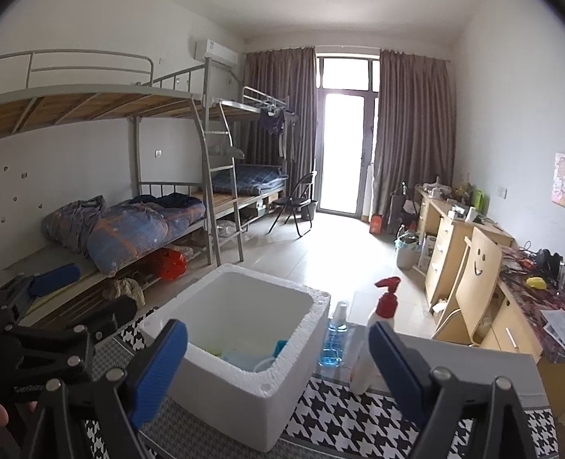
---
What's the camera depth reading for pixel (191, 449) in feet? 0.7
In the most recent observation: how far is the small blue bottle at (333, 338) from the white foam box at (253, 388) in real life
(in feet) 0.7
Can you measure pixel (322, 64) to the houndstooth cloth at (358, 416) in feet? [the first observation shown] 13.8
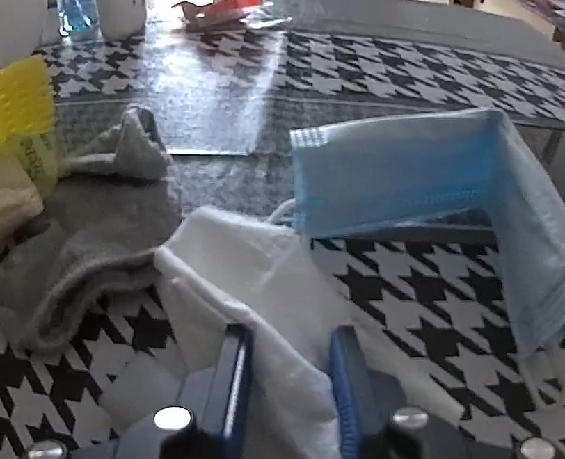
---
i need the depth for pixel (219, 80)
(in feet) 0.9
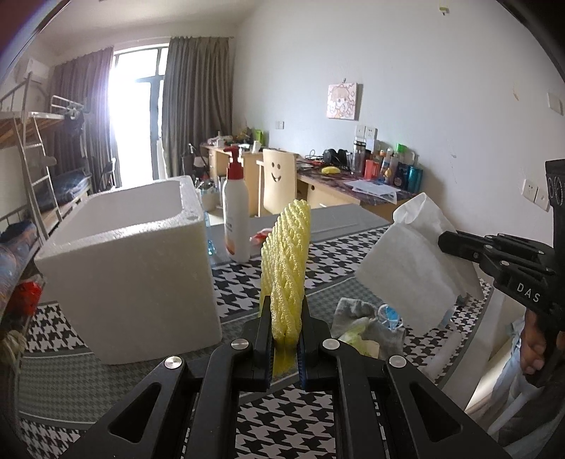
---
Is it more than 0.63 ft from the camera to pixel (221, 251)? yes
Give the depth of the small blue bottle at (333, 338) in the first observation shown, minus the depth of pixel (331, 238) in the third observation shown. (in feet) -0.5
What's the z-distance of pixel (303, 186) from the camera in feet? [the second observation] 0.5
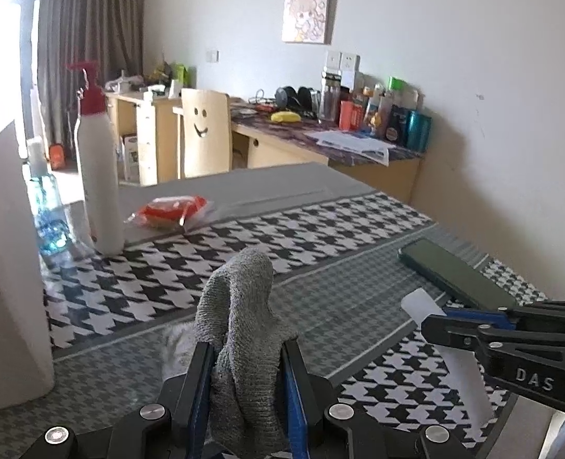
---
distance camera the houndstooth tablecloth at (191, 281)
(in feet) 0.9
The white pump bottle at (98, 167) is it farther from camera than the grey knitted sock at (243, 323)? yes
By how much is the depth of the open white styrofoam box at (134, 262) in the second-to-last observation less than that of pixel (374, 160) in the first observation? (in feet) 10.5
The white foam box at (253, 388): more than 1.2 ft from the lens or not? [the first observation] no
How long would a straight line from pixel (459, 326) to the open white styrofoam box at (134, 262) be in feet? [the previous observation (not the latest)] 1.4
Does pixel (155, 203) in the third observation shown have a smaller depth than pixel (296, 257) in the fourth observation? yes
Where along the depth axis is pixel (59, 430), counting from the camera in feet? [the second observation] 0.4
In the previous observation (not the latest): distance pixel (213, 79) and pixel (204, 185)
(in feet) 6.9
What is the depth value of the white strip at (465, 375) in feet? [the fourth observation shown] 0.6
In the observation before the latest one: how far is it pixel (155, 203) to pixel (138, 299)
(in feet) 0.5
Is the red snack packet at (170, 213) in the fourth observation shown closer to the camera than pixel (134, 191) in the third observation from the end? no
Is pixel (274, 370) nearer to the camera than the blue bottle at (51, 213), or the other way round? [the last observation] pixel (274, 370)
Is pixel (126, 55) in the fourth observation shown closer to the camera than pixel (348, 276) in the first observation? no
